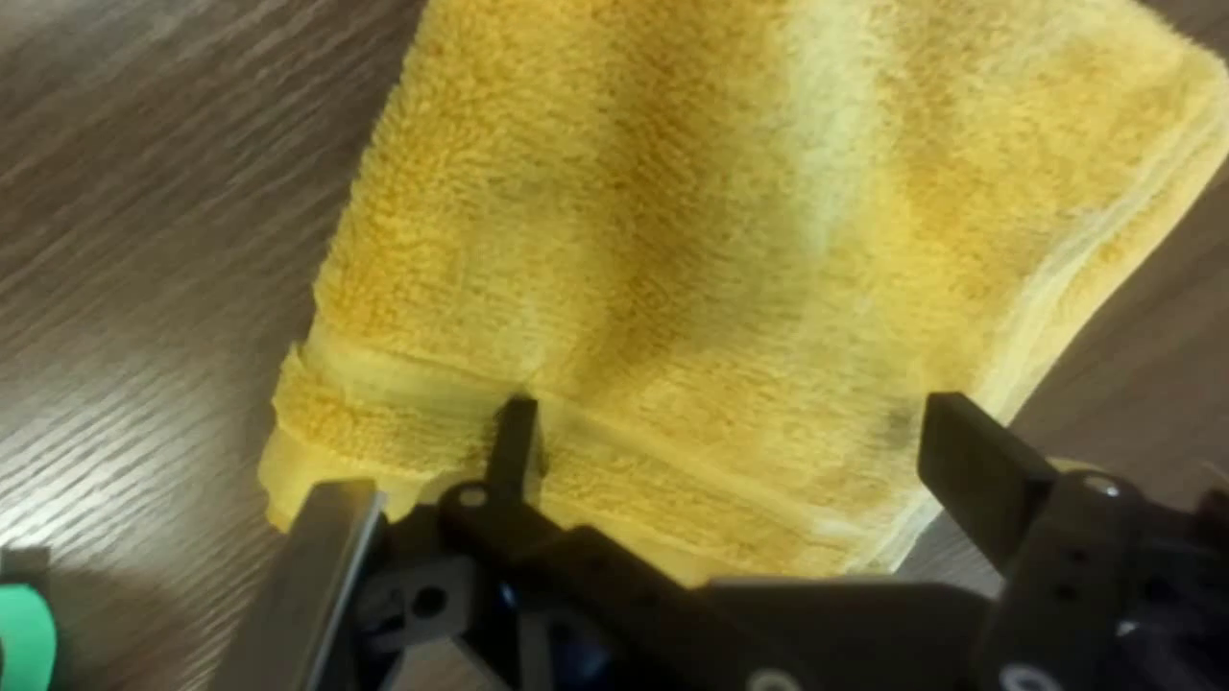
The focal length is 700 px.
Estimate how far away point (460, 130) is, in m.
0.125
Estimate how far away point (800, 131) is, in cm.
13.4
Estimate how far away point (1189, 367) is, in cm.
21.3
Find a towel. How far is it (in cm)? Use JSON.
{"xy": [673, 241], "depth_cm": 14.1}
